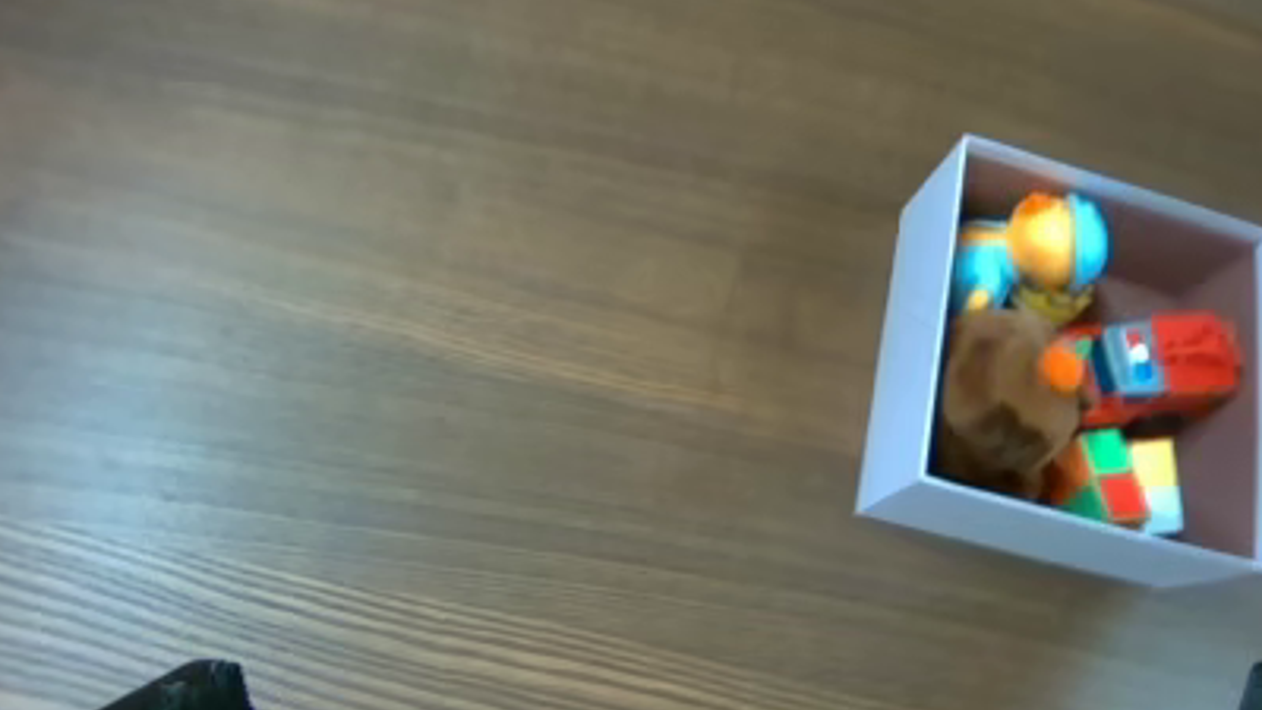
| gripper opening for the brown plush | 6.4 centimeters |
